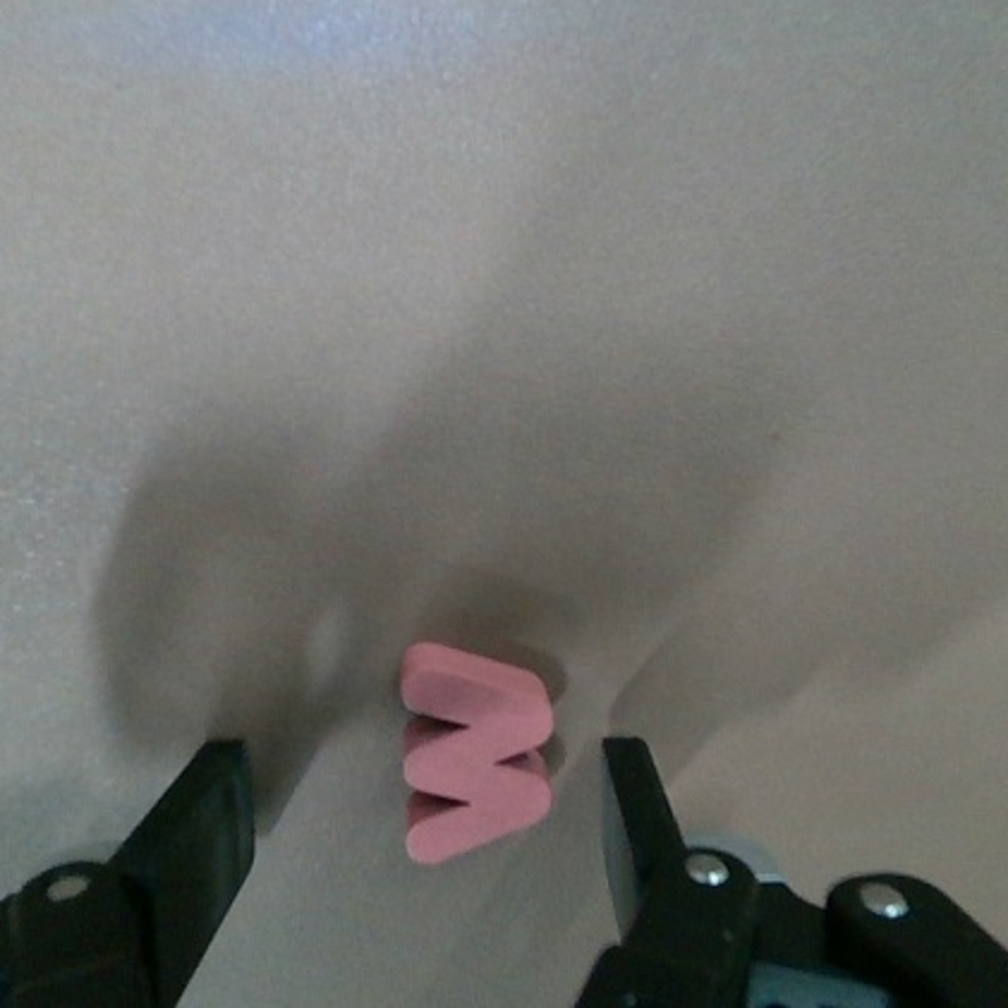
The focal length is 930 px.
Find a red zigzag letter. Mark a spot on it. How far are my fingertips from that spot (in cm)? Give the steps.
Where the fingertips would meet: at (425, 774), depth ≈ 16.4 cm
Red zigzag letter: at (477, 779), depth ≈ 14.7 cm
Ahead = object depth - fingertip depth = 14.7 - 16.4 = -1.7 cm
Right of the fingertips ≈ 0.9 cm
Down from the fingertips ≈ -0.5 cm
Total distance = √(ahead² + right² + down²) = √((-1.7)² + 0.9² + (-0.5)²) = 2.0 cm
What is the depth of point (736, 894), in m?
0.107
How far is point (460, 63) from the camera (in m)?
0.127
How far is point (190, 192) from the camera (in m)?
0.128
